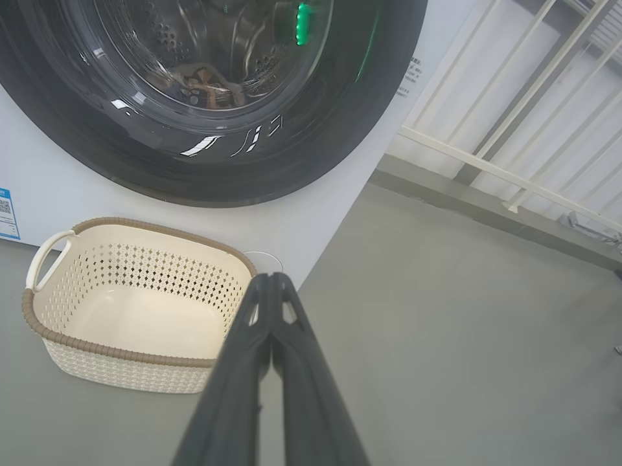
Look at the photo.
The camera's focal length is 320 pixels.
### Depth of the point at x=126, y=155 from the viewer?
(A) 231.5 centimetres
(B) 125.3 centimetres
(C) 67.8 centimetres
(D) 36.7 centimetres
D

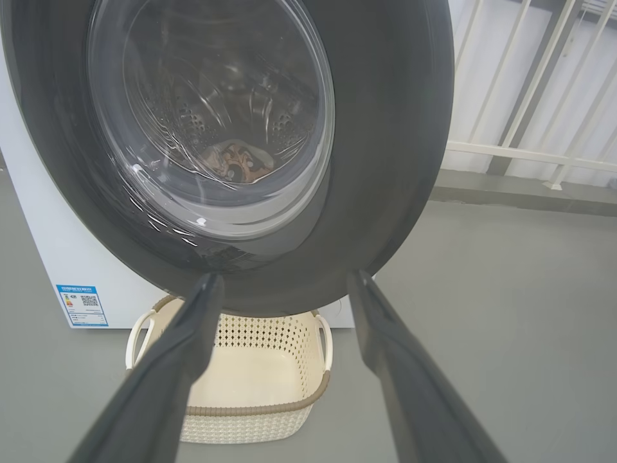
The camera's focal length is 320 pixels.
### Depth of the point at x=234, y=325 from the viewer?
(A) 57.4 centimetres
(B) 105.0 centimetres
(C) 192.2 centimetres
A

